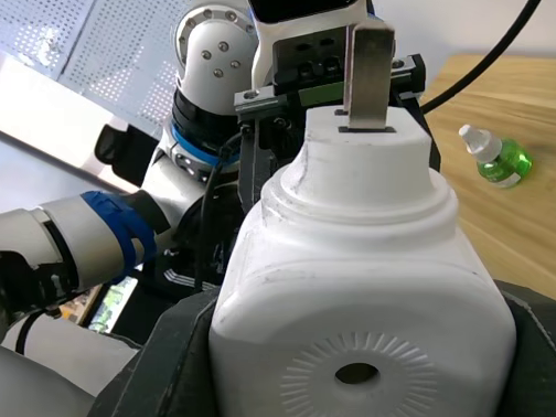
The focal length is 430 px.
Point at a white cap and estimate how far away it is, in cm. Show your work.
Location: (483, 143)
Opposite edges: (463, 127), (496, 156)
Apparent size = sqrt((496 - 463)**2 + (156 - 127)**2) = 44 px
Physical size ~ 4.3 cm
Distance from the camera = focal length * physical size / apparent size = 430 * 4.3 / 44 = 42.0 cm
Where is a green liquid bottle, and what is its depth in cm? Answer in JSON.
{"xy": [505, 162], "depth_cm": 41.2}
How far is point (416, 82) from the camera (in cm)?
17.8
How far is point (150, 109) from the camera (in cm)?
123.9
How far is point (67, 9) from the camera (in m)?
1.08
